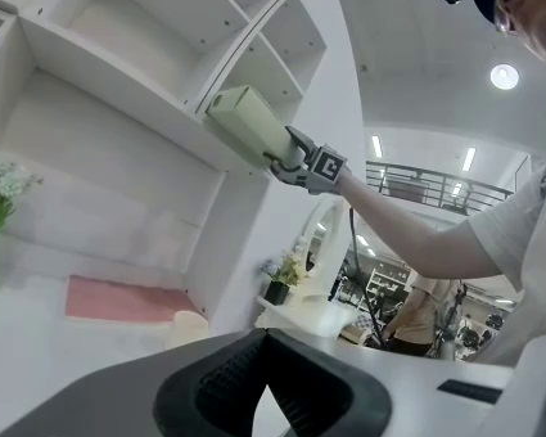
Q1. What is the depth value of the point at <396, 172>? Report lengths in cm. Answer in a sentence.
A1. The point at <396, 172> is at a depth of 395.2 cm.

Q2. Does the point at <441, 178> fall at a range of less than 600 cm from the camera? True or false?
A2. true

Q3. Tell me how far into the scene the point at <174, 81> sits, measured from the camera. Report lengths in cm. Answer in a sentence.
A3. From the viewpoint of this photo, the point at <174, 81> is 49.1 cm away.

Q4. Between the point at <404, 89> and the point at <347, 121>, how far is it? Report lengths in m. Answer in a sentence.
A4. In the real scene, the point at <347, 121> and the point at <404, 89> are separated by 3.720 m, point to point.

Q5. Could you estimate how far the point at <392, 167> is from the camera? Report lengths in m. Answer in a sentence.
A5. The point at <392, 167> lies at roughly 3.980 m from the camera.

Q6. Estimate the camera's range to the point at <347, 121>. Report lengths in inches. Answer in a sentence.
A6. The depth of the point at <347, 121> is 55.5 in.

